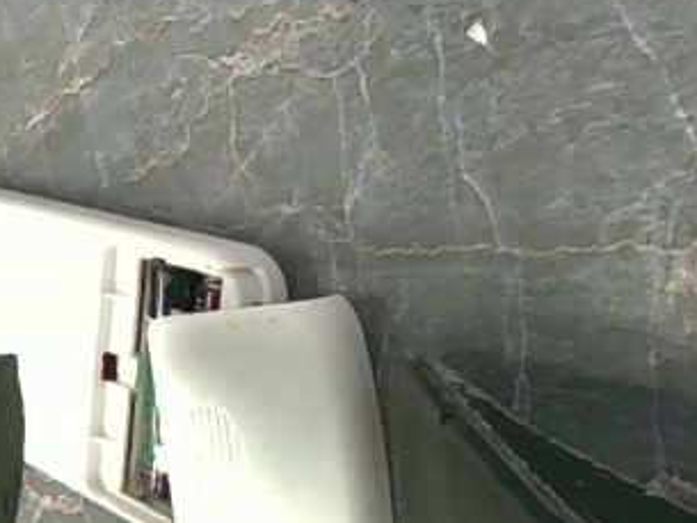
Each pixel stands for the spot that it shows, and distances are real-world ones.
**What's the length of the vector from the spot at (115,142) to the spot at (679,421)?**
I'd say 0.123 m.

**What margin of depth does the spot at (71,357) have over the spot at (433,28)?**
Depth difference is 0.032 m.

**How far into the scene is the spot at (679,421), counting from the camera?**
Close to 0.131 m.

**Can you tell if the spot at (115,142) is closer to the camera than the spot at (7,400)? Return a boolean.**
false

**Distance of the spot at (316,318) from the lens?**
0.154 m, roughly.

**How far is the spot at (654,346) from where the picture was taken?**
It's roughly 0.133 m from the lens.

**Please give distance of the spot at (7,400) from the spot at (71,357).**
They're about 0.054 m apart.

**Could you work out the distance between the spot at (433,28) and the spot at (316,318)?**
It's about 0.048 m.

